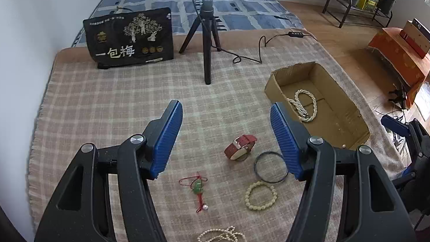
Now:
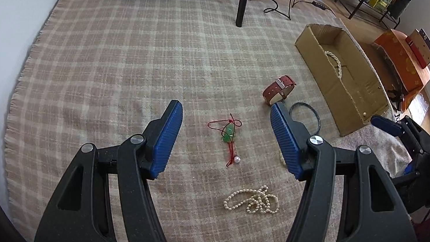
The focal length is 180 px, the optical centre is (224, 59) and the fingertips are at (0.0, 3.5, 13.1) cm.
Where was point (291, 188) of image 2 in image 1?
[258, 227]
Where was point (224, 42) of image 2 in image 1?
[192, 105]
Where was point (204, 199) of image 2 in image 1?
[182, 236]
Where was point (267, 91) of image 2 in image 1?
[227, 151]
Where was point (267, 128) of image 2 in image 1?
[232, 180]
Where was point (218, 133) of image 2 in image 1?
[188, 187]
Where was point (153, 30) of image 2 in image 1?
[131, 102]
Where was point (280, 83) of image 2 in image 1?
[236, 145]
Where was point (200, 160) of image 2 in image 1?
[175, 208]
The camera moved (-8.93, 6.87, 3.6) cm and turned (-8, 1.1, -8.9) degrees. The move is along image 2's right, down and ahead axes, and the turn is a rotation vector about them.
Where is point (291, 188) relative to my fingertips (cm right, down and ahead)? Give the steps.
Match in image 1: (258, 227)
Lens distortion: too large to triangulate
Estimated depth: about 20.3 cm
Right of the camera: about 9.9 cm
Down from the camera: about 19.4 cm
Offset = (right, down, depth) - fingertips = (9.9, 19.4, 20.3) - (0.0, 3.5, 13.1) = (9.9, 15.9, 7.2) cm
Would closing now pinch that exact spot? no
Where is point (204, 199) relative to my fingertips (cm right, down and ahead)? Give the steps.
Match in image 1: (182, 236)
Lens distortion: too large to triangulate
Estimated depth: about 17.5 cm
Right of the camera: about -2.5 cm
Down from the camera: about 17.9 cm
Offset = (right, down, depth) - fingertips = (-2.5, 17.9, 17.5) - (0.0, 3.5, 13.1) = (-2.5, 14.4, 4.4) cm
Would closing now pinch that exact spot? no
